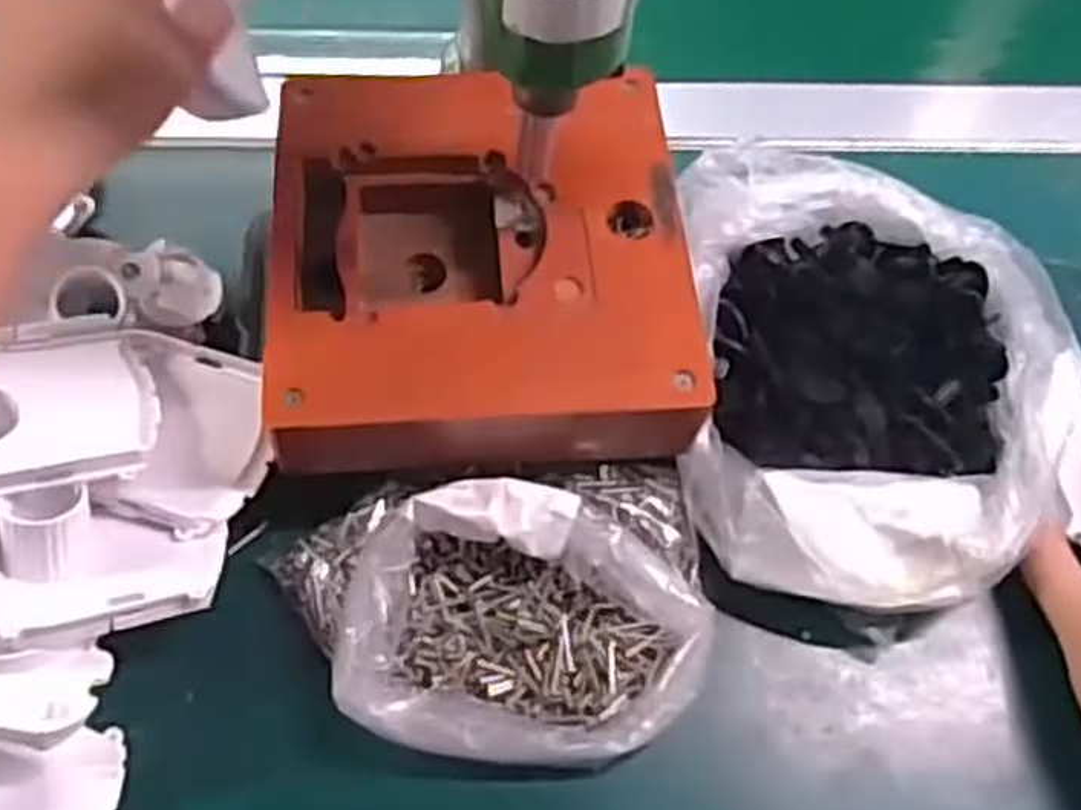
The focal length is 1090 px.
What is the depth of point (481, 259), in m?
0.392
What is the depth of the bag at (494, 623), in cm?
37.1
